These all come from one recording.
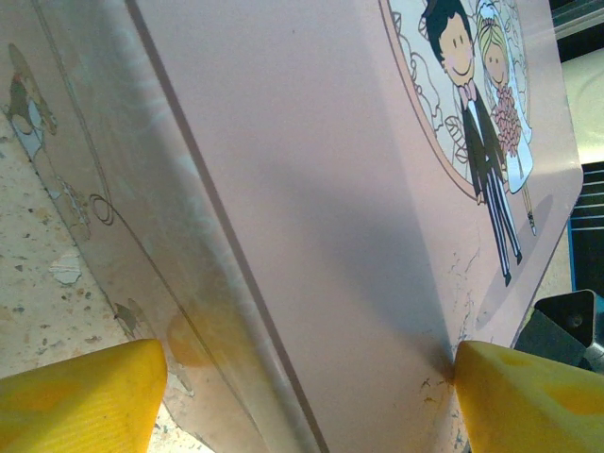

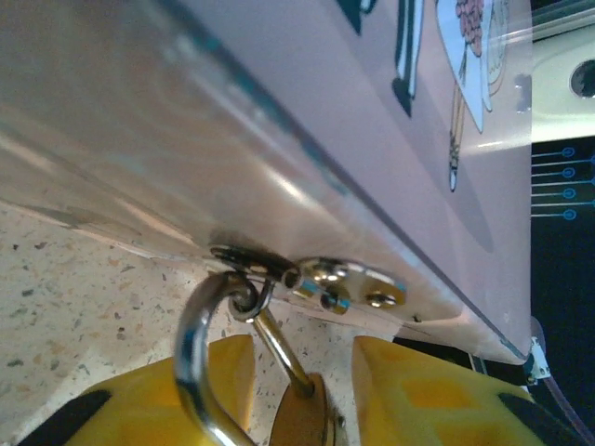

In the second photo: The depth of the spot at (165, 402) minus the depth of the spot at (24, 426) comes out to -2.2cm.
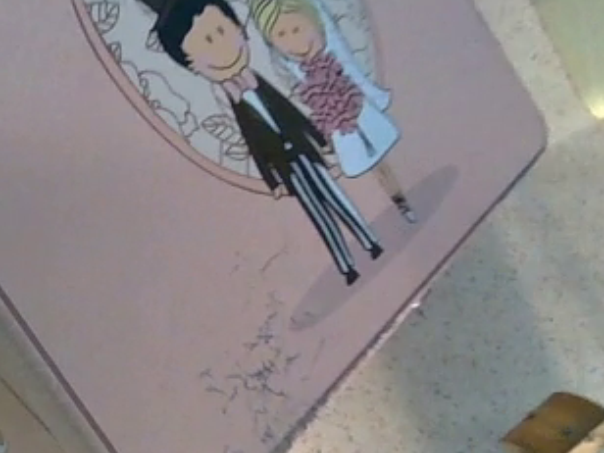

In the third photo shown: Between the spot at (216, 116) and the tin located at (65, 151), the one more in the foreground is the tin located at (65, 151).
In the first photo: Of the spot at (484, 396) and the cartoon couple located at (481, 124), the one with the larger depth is the cartoon couple located at (481, 124).
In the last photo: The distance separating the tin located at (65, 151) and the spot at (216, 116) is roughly 4.9cm.
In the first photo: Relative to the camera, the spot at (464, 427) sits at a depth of 9.5cm.
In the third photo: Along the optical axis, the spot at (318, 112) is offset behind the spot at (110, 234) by 6.4cm.
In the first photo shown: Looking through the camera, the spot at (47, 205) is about 10.8cm away.
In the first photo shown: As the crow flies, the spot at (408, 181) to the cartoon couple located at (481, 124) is 5.1cm.
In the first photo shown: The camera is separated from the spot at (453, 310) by 9.4cm.
